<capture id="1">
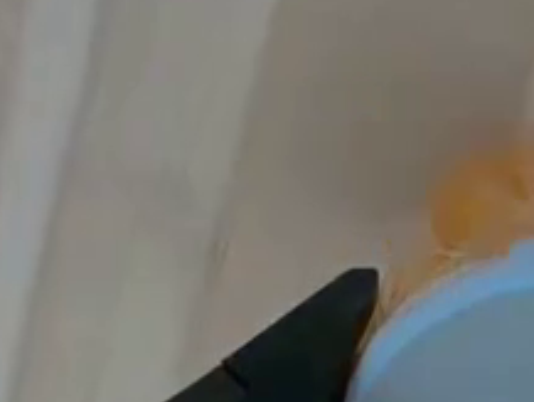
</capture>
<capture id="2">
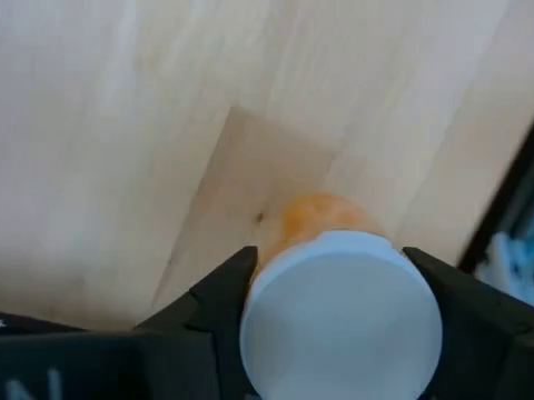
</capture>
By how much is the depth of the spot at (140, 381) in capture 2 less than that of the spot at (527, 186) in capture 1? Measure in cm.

9.2cm

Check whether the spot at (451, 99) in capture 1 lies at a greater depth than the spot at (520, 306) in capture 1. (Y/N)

Y

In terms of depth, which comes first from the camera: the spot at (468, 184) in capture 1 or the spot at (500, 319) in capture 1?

the spot at (500, 319) in capture 1

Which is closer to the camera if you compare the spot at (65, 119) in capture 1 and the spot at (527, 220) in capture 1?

the spot at (527, 220) in capture 1

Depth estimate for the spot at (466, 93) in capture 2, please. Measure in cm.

16.1cm

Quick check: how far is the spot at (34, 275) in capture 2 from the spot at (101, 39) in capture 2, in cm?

9.3cm

